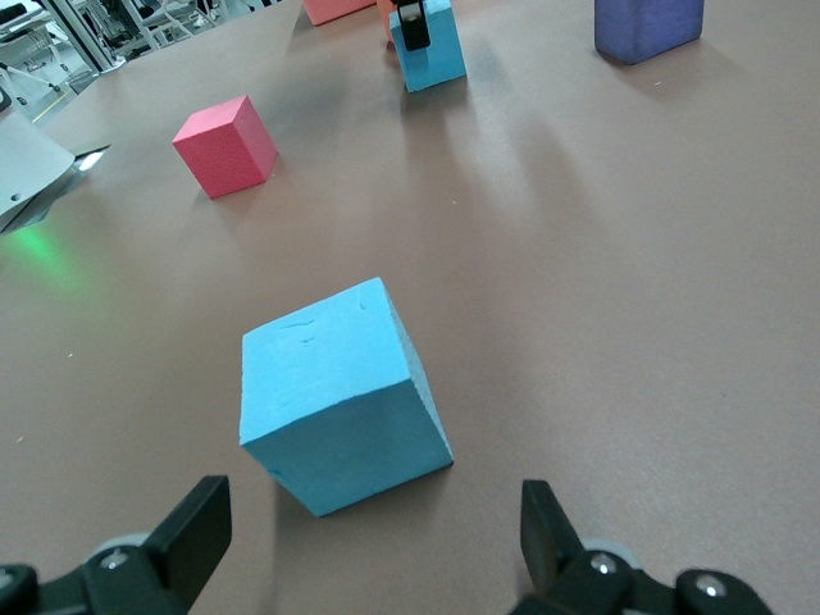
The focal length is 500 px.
Relative to the gripper, how far over to the left or right is the purple cube? I'd say 183 millimeters right.
camera to the purple cube distance pls Roughly 373 millimeters.
In the end effector's frame, where vertically is the purple cube compared with the gripper's line of pointing? 245 millimeters up.
